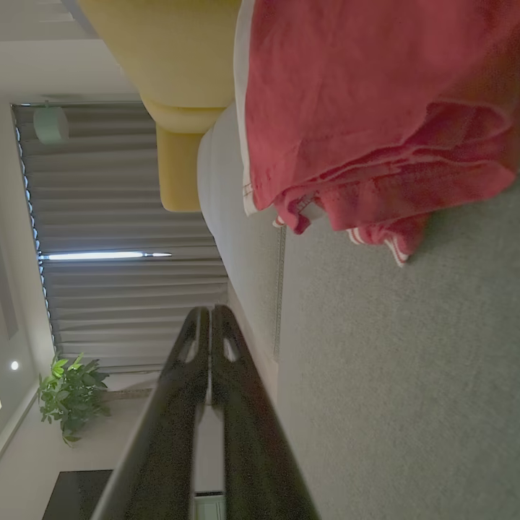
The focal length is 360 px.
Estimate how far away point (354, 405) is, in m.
0.233
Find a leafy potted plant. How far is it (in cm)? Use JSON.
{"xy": [73, 387], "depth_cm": 333.6}
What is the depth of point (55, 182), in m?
3.486
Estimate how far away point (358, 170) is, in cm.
13.4
